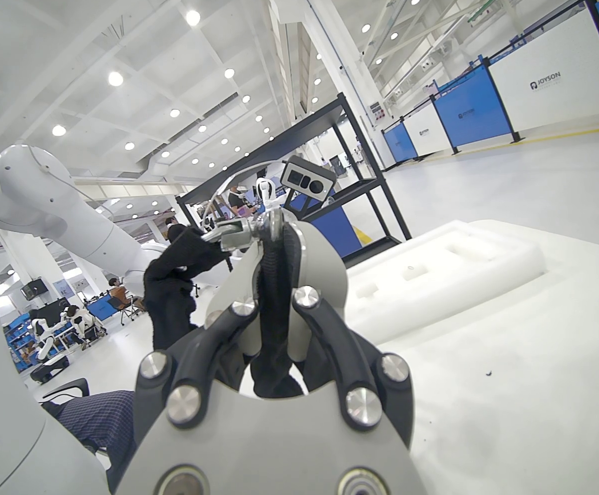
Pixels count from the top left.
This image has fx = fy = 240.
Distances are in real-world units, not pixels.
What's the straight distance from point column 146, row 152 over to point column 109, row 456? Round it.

The distance of point column 146, row 152 from point column 109, row 456 is about 21 ft.

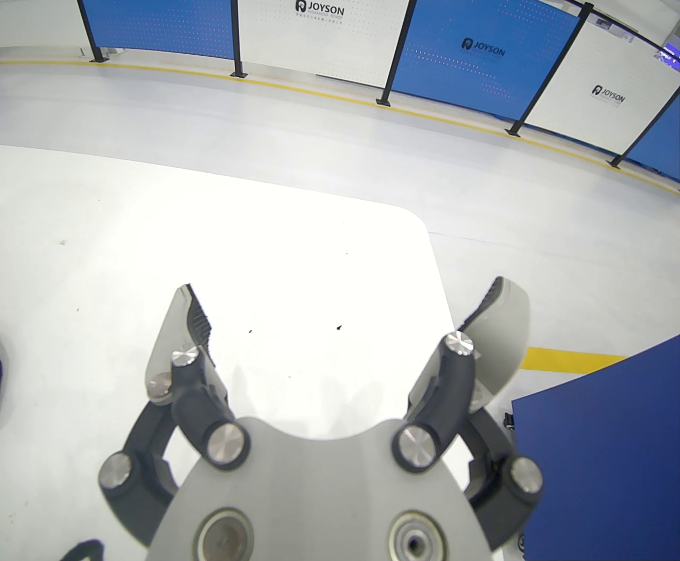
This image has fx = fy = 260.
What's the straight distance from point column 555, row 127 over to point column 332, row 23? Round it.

The distance of point column 555, row 127 from point column 332, row 23 is about 8 ft.

